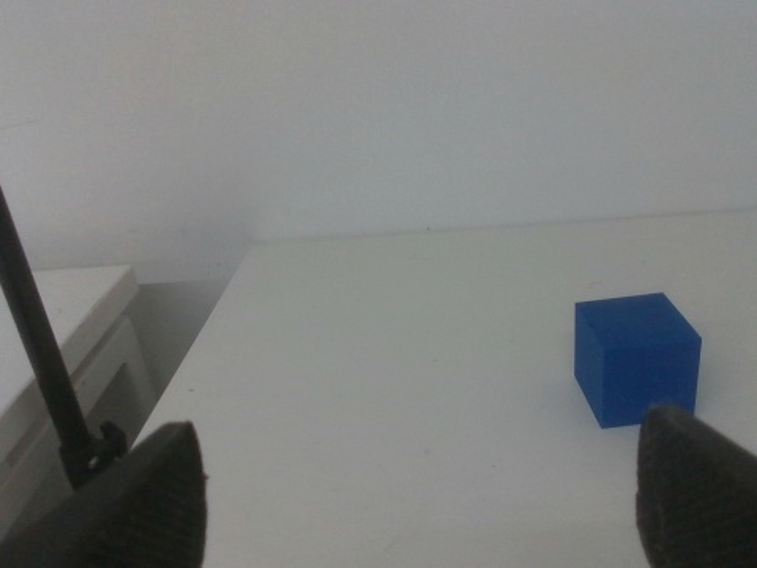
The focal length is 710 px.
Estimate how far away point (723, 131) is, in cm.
59.2
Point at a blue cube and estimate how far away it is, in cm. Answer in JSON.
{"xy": [636, 358], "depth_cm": 36.3}
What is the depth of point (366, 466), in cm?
38.0
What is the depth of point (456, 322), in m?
0.504
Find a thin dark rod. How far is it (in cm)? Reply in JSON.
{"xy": [2, 251], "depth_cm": 43.0}
